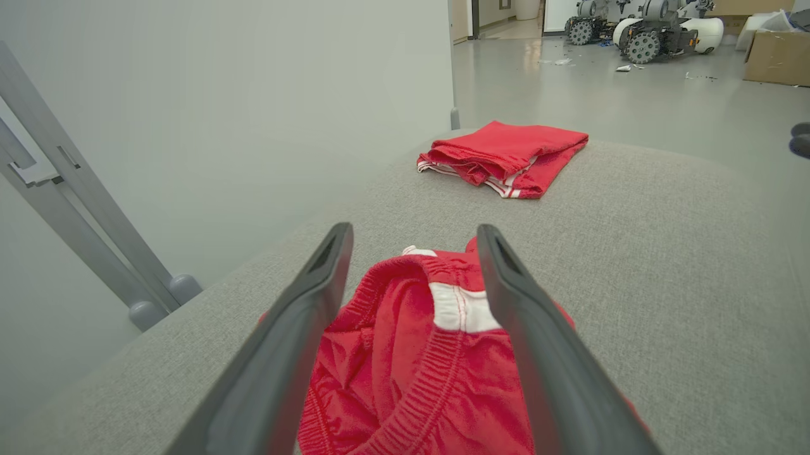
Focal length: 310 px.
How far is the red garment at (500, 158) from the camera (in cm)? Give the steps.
Real span ≈ 18.4 cm
Edges: (427, 152), (564, 165)
Span in the image = √((564 - 427)² + (165 - 152)²) = 138 px
Depth = focal length · real span / span in the image = 310 · 18.4 / 138 = 41.3 cm
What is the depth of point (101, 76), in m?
0.401
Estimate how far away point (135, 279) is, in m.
0.497
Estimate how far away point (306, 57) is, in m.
0.624
